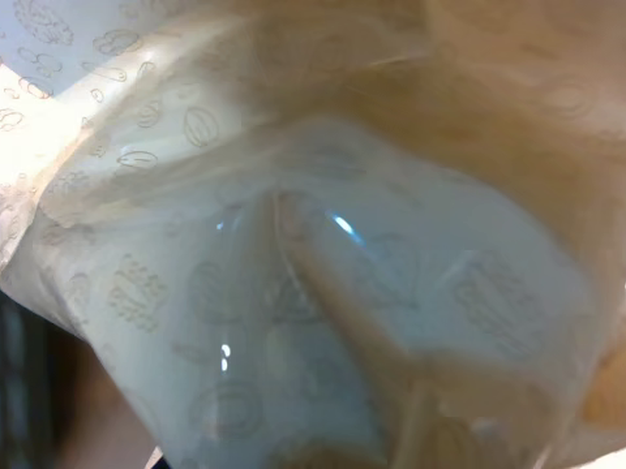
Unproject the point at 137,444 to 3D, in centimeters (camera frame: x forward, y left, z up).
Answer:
(25.8, 10.6, -12.8)

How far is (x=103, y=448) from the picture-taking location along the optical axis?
25.7 centimetres

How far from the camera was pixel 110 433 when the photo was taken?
25.9 cm

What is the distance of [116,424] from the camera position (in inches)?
10.25

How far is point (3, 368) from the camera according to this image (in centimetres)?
20.9

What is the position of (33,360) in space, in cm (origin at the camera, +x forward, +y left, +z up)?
(23.9, 15.7, -7.1)

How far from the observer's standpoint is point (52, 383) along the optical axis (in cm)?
26.1

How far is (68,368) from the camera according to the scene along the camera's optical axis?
268 mm

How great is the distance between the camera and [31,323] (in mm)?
247

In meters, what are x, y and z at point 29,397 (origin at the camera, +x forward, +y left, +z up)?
(0.227, 0.152, -0.087)

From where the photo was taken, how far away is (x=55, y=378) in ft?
0.870

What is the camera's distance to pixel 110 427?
26.0 cm
